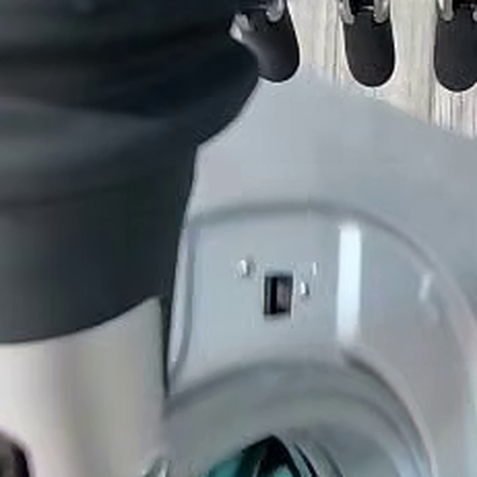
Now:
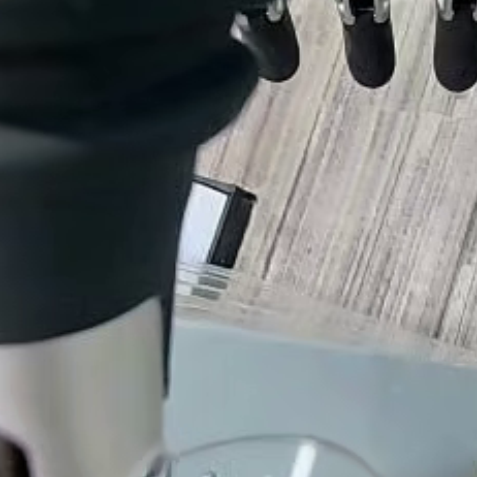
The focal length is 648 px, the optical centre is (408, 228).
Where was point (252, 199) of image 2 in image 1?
hidden
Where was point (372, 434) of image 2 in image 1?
[412, 215]
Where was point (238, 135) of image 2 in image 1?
hidden
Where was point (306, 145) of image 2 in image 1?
out of view
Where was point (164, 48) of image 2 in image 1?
on the gripper
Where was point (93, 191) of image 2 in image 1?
on the gripper
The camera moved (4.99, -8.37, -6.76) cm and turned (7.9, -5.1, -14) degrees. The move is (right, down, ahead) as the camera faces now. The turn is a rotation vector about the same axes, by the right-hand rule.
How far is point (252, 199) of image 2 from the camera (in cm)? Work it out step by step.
Match in image 1: hidden, so can't triangulate
Estimated depth ≈ 92.2 cm
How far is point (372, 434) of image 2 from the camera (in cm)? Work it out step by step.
Match in image 1: (412, 215)
Lens distortion: small
Corrected for the turn = (412, 215) rotated by (-7.9, 5.1, 14) degrees = (462, 312)
Disparity in y = 312 − 434 = -122 px
Pixels from centre = 312 − 228 = 84 px
Depth = (focal length × move down − pixels from centre × move ahead) / disparity = (648 × (-8.37) − 84 × (-6.76)) / (-122) = (-5423.76 − (-567.84)) / (-122) = -4855.92 / (-122) = 39.8 cm
